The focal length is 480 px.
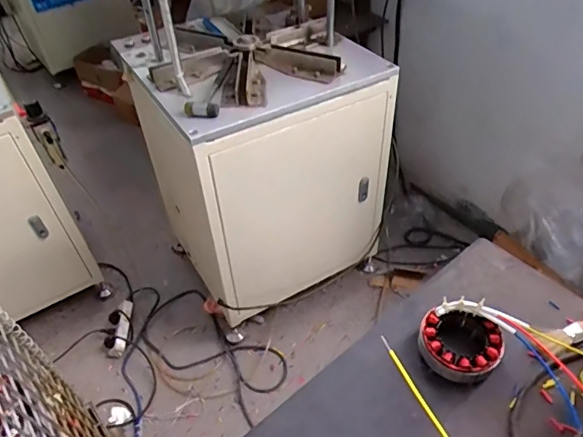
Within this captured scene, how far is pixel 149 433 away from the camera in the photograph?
4.248ft

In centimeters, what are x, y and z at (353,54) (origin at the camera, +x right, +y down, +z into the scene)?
(14.4, -38.2, 110.9)

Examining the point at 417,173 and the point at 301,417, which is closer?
the point at 301,417

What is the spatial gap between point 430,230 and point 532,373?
1.25 meters

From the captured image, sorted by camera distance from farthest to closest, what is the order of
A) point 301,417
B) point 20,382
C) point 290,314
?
point 290,314, point 20,382, point 301,417

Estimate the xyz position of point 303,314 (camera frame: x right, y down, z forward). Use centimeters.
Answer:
(3.8, 30.3, 150.2)

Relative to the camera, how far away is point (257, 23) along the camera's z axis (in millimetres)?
1318

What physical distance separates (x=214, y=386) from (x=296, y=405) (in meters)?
0.95

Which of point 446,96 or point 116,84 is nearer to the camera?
point 446,96

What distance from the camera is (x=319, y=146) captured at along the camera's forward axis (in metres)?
1.17

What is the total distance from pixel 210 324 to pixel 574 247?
1.05 m

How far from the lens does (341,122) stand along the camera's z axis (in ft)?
3.78

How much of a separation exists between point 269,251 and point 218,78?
1.557ft

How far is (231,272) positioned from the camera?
127.2cm

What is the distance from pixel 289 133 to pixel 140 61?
444 mm

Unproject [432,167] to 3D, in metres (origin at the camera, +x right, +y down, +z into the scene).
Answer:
(0.567, -0.204, 1.911)

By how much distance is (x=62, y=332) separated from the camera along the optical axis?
1604 millimetres

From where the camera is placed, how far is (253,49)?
1.16 metres

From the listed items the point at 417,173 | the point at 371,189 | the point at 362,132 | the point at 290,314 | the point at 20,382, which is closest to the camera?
the point at 20,382

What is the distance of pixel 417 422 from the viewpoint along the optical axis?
498 millimetres

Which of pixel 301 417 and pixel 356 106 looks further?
pixel 356 106

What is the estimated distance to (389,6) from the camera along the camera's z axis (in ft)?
5.14

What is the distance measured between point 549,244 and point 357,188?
1.670ft
